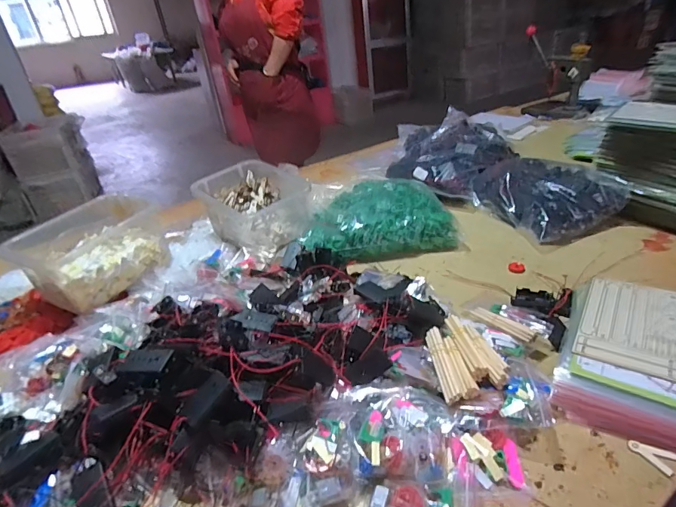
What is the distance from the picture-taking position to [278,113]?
1960 mm

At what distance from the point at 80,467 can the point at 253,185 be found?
66.0cm

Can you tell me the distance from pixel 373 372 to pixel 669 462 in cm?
32.8

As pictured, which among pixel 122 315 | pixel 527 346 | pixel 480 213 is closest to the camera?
pixel 527 346

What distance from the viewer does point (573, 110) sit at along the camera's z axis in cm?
153.4

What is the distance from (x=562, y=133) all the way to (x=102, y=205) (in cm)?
133.6

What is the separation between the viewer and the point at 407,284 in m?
0.703

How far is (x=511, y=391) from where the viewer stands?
1.620 feet

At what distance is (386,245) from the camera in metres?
0.838

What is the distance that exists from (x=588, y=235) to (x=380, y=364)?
0.558 metres

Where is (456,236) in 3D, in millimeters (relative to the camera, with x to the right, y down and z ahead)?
(238, -34, 855)

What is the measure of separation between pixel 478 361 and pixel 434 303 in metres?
0.129

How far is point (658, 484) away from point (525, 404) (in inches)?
5.57

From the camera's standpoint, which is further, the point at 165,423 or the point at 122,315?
the point at 122,315

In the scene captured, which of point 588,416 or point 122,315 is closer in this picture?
point 588,416

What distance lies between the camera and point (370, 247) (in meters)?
0.836

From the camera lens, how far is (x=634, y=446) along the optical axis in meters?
0.454

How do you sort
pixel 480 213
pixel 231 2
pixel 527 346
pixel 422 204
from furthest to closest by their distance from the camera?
1. pixel 231 2
2. pixel 480 213
3. pixel 422 204
4. pixel 527 346

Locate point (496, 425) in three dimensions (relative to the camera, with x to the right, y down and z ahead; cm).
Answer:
(17.9, 19.4, 47.8)

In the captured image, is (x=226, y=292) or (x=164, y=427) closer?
(x=164, y=427)

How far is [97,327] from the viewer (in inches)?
26.37

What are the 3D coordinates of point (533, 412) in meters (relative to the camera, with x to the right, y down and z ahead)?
(0.217, 0.176, 0.467)

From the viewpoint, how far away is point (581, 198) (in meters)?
0.825
